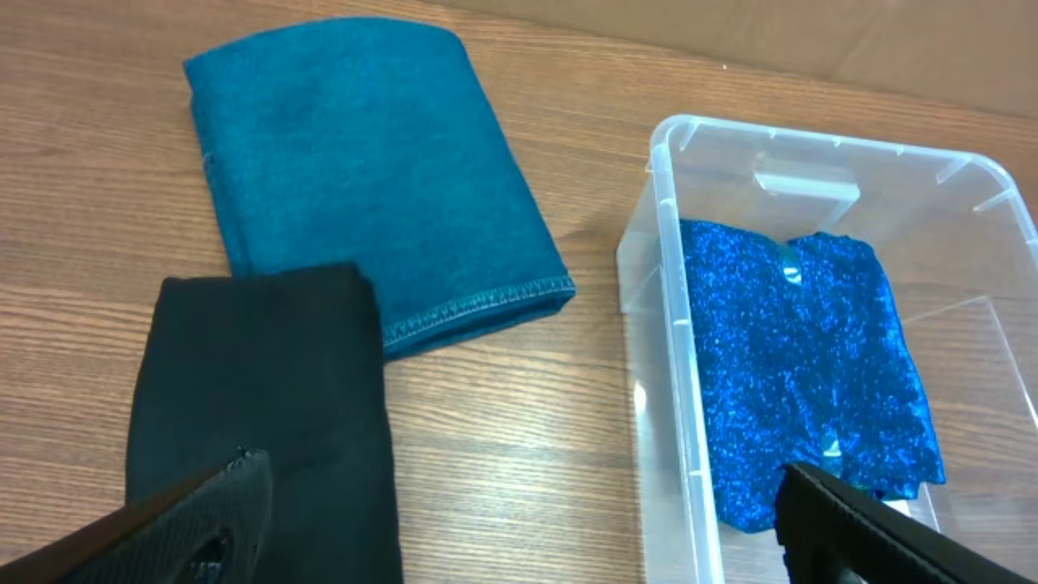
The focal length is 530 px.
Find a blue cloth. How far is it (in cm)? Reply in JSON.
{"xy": [362, 171], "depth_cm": 39.3}
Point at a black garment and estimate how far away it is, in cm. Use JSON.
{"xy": [261, 367], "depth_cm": 30.6}
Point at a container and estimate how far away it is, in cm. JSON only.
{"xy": [787, 184], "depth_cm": 39.5}
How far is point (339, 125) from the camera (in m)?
0.40
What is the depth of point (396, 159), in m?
0.40
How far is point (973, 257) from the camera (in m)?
0.40
